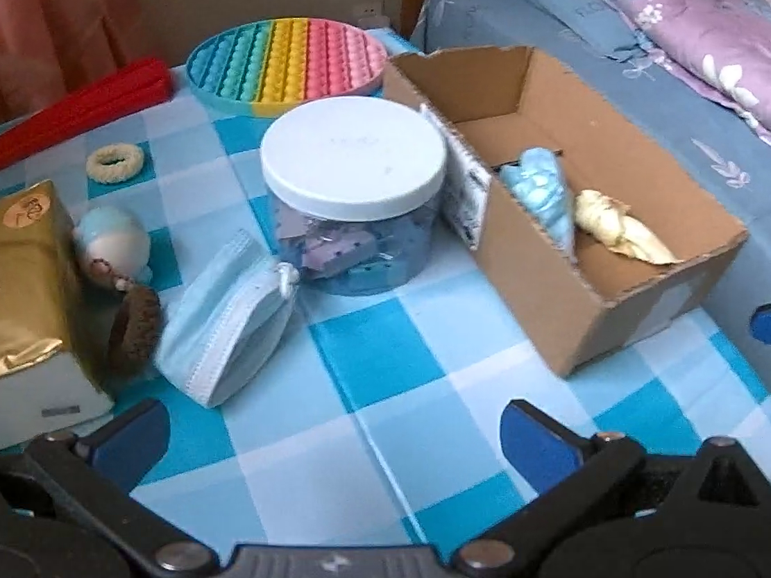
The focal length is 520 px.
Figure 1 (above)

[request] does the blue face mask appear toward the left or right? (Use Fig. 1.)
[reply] left
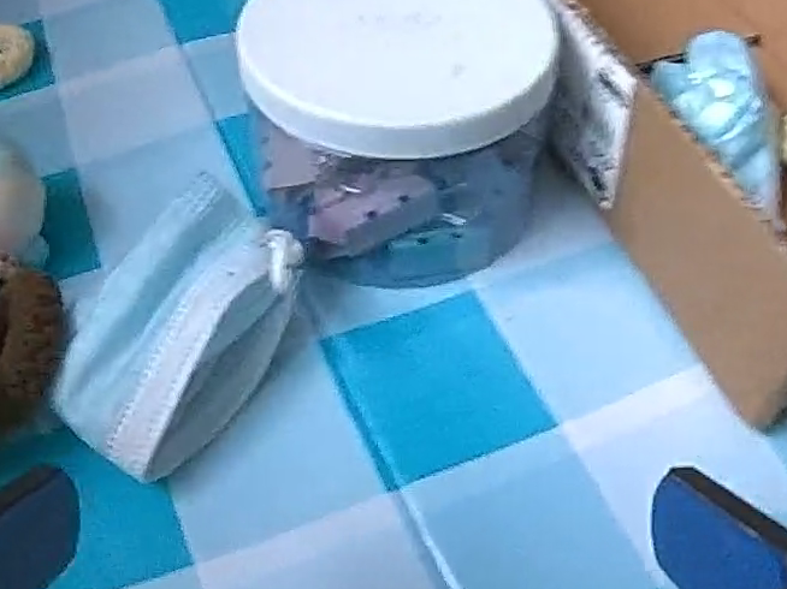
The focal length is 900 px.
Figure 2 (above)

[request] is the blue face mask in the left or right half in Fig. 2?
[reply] left
